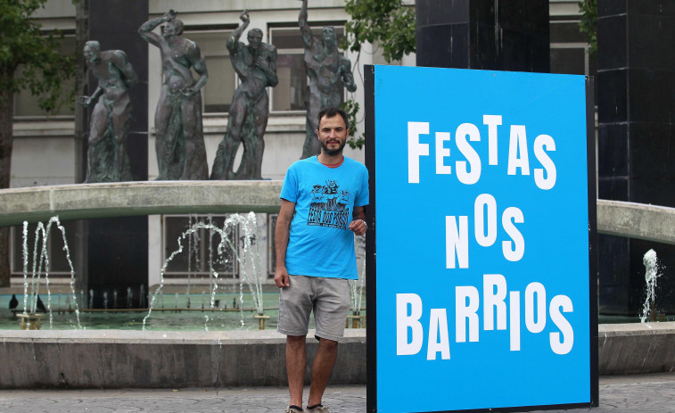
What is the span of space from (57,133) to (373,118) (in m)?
22.5

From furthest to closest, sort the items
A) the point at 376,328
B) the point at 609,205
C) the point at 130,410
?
the point at 609,205, the point at 130,410, the point at 376,328

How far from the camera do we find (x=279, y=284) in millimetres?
5723

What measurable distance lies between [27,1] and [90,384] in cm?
1644

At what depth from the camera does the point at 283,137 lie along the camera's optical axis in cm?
2605

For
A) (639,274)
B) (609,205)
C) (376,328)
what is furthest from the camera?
(639,274)

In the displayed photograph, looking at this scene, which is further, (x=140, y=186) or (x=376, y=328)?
(x=140, y=186)

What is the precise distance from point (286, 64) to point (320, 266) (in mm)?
21727

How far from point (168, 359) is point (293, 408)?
182 cm

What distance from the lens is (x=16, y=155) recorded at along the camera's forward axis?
27.0 meters

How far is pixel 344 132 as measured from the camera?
576cm

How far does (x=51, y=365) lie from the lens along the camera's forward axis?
23.9 feet

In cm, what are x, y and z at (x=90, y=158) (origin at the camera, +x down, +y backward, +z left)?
(-65, -1500, 331)

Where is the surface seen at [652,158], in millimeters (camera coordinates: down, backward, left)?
(-604, -14023, -3948)

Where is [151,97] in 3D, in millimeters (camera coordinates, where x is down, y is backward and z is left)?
(-2574, -26453, 4409)

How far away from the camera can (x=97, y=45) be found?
14.4 m

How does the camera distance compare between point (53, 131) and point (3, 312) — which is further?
point (53, 131)

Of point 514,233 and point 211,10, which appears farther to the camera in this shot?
point 211,10

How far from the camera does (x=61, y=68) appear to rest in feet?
80.5

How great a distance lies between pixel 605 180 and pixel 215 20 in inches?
565

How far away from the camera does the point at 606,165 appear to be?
1430 centimetres

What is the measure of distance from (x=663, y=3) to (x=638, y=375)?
757cm

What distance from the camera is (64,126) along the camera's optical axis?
26938 mm
